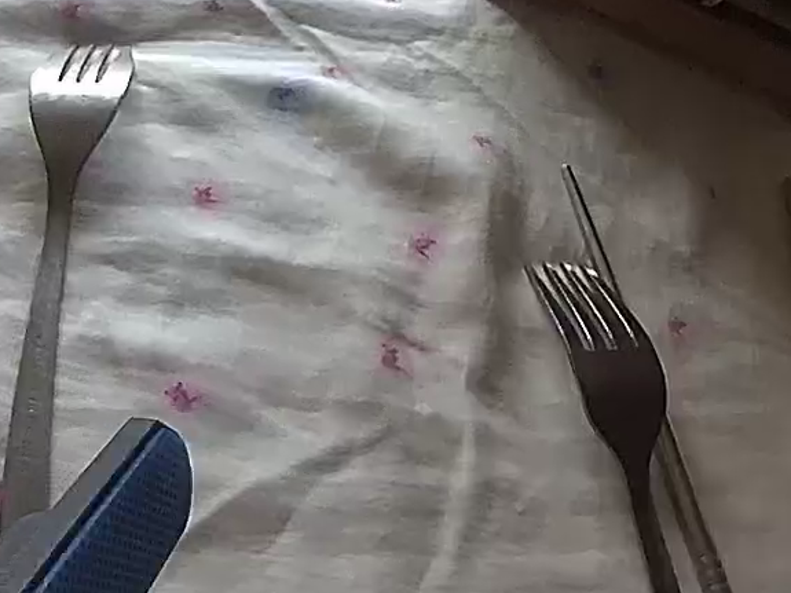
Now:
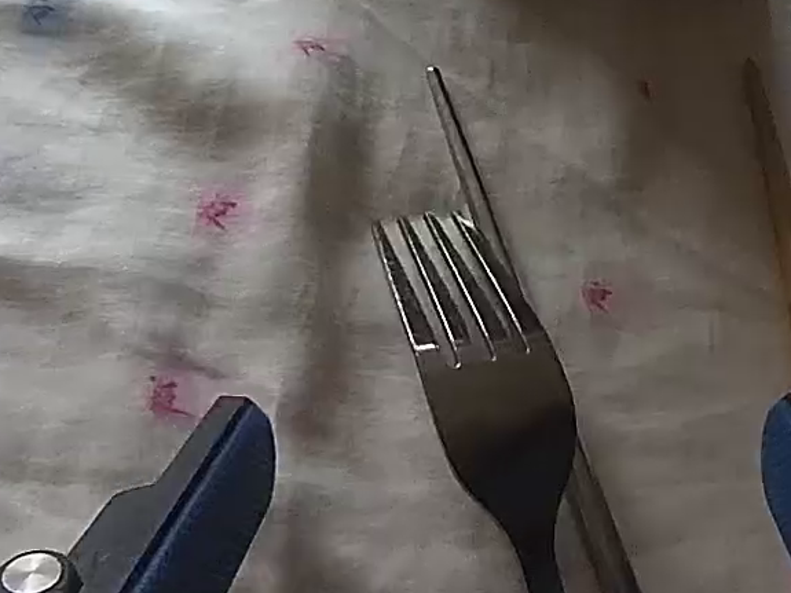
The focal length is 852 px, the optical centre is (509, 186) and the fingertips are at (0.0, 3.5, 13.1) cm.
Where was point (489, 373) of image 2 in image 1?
[616, 365]
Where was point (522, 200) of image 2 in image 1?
[626, 259]
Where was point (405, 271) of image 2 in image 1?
[555, 295]
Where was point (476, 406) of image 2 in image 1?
[608, 384]
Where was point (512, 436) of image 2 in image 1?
[629, 406]
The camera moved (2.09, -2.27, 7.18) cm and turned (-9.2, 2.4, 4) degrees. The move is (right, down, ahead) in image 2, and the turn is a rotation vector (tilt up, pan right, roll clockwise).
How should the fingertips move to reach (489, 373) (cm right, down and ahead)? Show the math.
In image 1: (616, 365)
Lens distortion: small
Without the rotation = (616, 365) rotated by (9.2, -2.4, -4) degrees = (585, 219)
Parallax in y = 219 - 373 = -154 px
Pixels from centre = 219 - 186 = 33 px
Depth = (focal length * move down - pixels from centre * move ahead) / parallax = (852 * (-2.27) - 33 * 7.18) / (-154) = (-1934.04 - 236.94) / (-154) = -2170.98 / (-154) = 14.1 cm
Right of the camera = (x - centre x) * depth / focal length = (489 - 509) * 14.1 / 852 = -0.3 cm
Down from the camera = (y - centre y) * depth / focal length = (373 - 186) * 14.1 / 852 = 3.1 cm
From the fingertips = (right, down, depth) - fingertips = (-0.3, 3.1, 14.1) - (0.0, 3.5, 13.1) = (-0.3, -0.4, 1.0) cm
Would the fingertips close on that exact spot? maybe
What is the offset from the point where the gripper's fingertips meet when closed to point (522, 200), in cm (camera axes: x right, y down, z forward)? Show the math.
In image 1: (626, 259)
Lens distortion: small
Without the rotation = (626, 259) rotated by (9.2, -2.4, -4) degrees = (590, 115)
Parallax in y = 115 - 200 = -85 px
Pixels from centre = 115 - 186 = -71 px
Depth = (focal length * move down - pixels from centre * move ahead) / parallax = (852 * (-2.27) - (-71) * 7.18) / (-85) = (-1934.04 - (-509.78)) / (-85) = -1424.26 / (-85) = 16.8 cm
Right of the camera = (x - centre x) * depth / focal length = (522 - 509) * 16.8 / 852 = 0.3 cm
Down from the camera = (y - centre y) * depth / focal length = (200 - 186) * 16.8 / 852 = 0.3 cm
From the fingertips = (right, down, depth) - fingertips = (0.3, 0.3, 16.8) - (0.0, 3.5, 13.1) = (0.3, -3.2, 3.7) cm
Would the fingertips close on that exact spot? no
